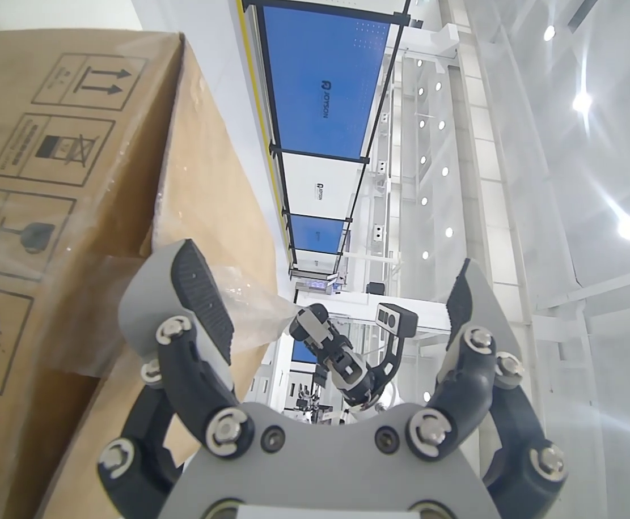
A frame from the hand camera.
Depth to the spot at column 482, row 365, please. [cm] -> 7.0cm
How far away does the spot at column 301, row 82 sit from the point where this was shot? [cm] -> 235.3cm
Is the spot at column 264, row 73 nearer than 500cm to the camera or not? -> Yes
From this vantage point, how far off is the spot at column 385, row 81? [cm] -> 223.3cm
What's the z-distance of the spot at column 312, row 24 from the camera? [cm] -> 190.2cm
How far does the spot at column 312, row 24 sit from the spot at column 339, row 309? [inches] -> 241.7in
